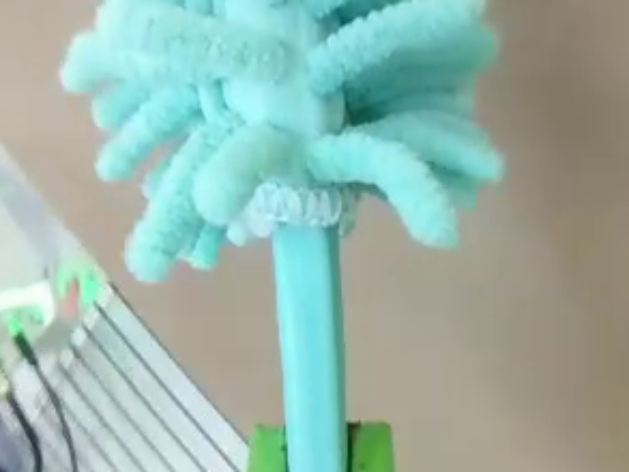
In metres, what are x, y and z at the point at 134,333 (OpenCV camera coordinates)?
(-0.169, 0.091, 0.710)

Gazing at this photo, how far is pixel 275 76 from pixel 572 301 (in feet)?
1.04

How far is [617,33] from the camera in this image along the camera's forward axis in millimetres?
360

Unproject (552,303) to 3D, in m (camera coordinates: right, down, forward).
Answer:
(0.122, 0.034, 0.386)

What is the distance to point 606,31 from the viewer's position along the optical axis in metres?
0.36

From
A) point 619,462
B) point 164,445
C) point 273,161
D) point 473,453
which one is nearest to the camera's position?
point 273,161

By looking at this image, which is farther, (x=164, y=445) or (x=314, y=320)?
(x=164, y=445)

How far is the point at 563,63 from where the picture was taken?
375mm

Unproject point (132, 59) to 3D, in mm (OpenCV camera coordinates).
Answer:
(-25, -24, 102)

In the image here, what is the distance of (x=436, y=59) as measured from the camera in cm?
10.5

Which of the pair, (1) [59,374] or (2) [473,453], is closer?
(2) [473,453]

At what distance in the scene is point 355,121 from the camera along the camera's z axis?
10.8 centimetres

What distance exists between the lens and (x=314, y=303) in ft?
0.37

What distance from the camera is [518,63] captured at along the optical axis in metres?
0.39

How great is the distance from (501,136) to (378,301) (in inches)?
4.49

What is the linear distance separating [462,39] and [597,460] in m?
0.34

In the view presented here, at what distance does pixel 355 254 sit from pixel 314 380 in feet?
1.07

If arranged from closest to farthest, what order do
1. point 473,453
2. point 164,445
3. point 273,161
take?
point 273,161 → point 473,453 → point 164,445

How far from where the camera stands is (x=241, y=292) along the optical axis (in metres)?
0.48

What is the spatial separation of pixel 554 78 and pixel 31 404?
63.1 cm

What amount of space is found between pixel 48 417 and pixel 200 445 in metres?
0.20

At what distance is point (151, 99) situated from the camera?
4.33 inches
